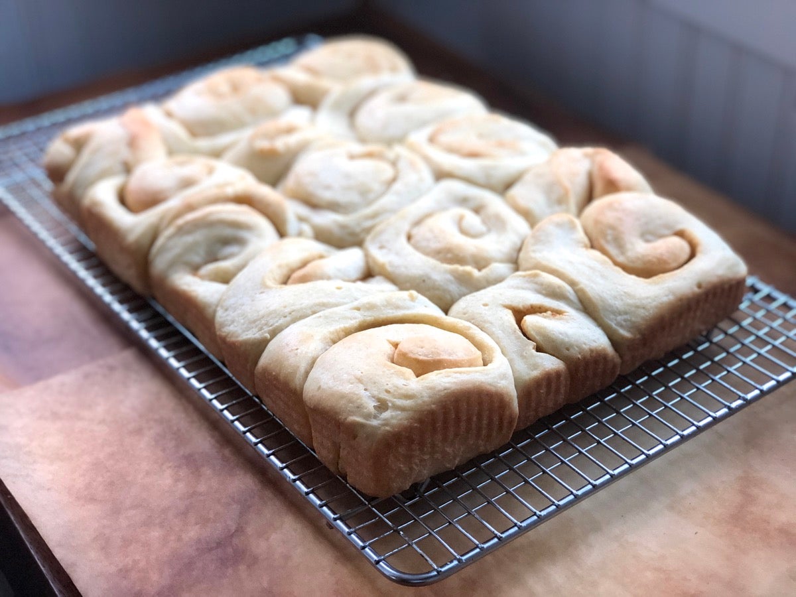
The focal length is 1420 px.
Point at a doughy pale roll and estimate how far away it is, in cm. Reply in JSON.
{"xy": [640, 270], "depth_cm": 60.1}
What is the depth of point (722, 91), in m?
0.754
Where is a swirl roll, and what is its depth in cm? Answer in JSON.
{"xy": [389, 389], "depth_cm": 53.3}
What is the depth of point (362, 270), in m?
0.618
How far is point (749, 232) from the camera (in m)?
0.706
